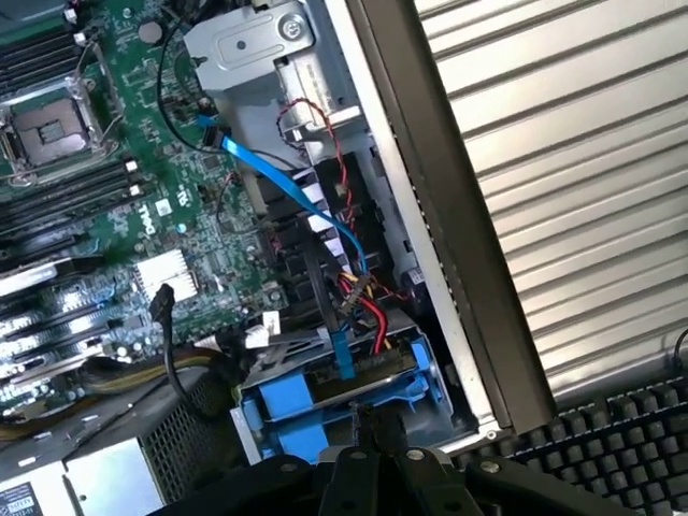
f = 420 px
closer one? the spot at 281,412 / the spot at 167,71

the spot at 281,412

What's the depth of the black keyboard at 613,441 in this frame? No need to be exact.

37 cm

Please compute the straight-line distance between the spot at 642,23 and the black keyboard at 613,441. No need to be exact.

39 cm

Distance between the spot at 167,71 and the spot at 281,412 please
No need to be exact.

31 cm

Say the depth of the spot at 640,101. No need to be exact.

40 cm

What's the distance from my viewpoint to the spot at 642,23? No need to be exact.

40 cm

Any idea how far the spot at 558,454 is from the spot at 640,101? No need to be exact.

34 cm

